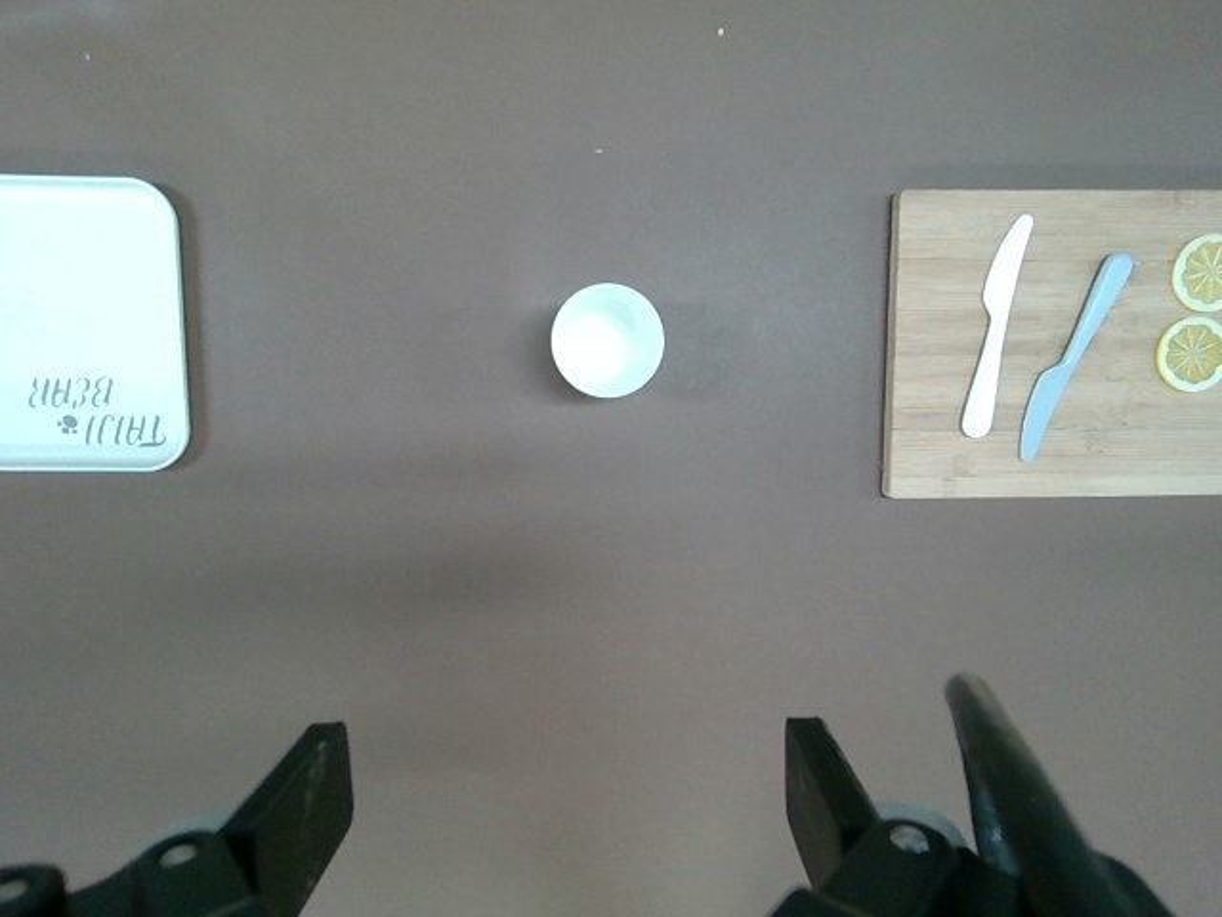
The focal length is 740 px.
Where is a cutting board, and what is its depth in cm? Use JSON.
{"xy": [1127, 434], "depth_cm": 58.6}
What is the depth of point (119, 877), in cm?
10.0
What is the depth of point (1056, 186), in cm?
57.1
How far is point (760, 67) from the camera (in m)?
0.557
